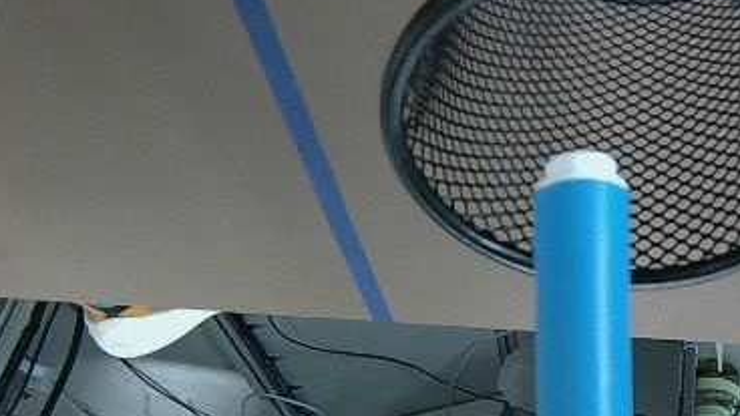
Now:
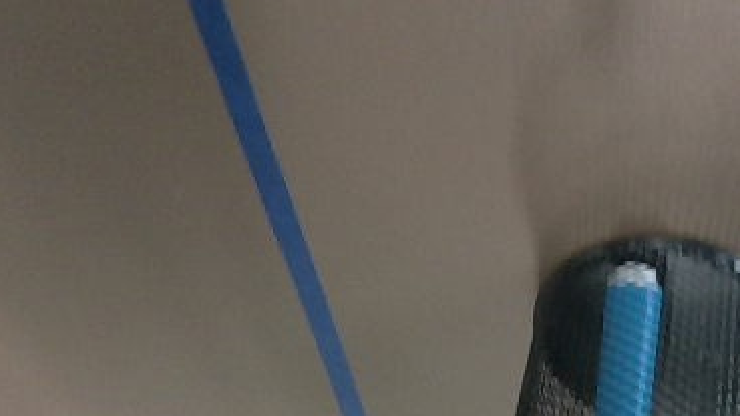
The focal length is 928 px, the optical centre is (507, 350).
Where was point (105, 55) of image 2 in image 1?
out of view
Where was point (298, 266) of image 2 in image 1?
out of view
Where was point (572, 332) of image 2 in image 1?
out of view
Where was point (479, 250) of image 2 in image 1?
out of view
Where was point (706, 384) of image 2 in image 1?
out of view
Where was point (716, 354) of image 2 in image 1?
out of view
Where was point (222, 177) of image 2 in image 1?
out of view
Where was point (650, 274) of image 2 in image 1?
out of view
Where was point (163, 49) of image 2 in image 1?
out of view
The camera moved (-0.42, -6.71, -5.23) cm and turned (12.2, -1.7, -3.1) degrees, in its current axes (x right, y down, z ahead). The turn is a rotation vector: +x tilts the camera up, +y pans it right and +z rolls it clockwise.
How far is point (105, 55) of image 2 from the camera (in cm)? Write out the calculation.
In image 1: out of view, so can't triangulate
Depth: about 26.5 cm
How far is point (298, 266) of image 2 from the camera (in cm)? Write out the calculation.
In image 1: out of view, so can't triangulate
Depth: about 31.3 cm
